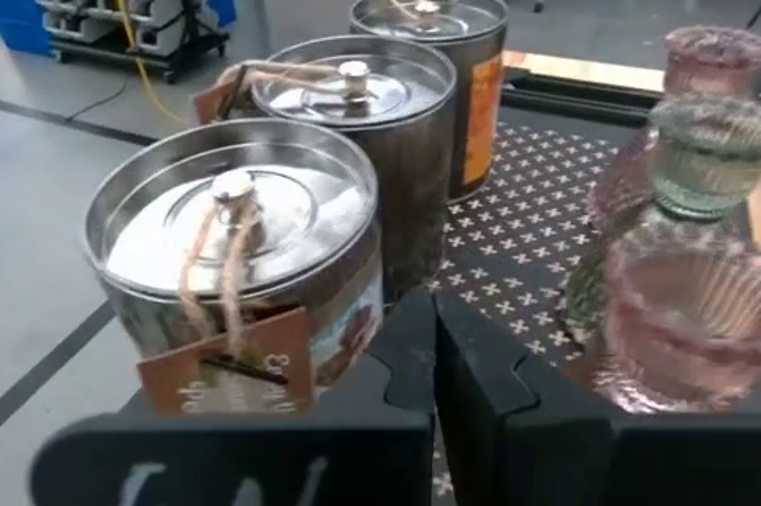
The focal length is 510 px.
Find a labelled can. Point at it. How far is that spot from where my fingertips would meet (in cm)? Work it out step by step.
Where the fingertips would meet: pixel (434, 316), depth ≈ 11.0 cm
Labelled can: pixel (380, 101), depth ≈ 18.6 cm
Ahead = object depth - fingertip depth = 18.6 - 11.0 = 7.6 cm
Right of the fingertips ≈ -1.3 cm
Down from the fingertips ≈ -6.4 cm
Straight-line distance = sqrt(ahead^2 + right^2 + down^2) = sqrt(7.6^2 + (-1.3)^2 + (-6.4)^2) = 10.0 cm
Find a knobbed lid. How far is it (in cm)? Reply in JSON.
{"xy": [279, 163], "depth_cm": 15.5}
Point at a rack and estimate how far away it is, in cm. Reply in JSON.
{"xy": [173, 21], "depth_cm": 261.7}
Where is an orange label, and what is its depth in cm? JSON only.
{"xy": [486, 73], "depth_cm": 23.4}
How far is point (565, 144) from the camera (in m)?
0.317
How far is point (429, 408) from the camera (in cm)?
6.1
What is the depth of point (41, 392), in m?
1.286
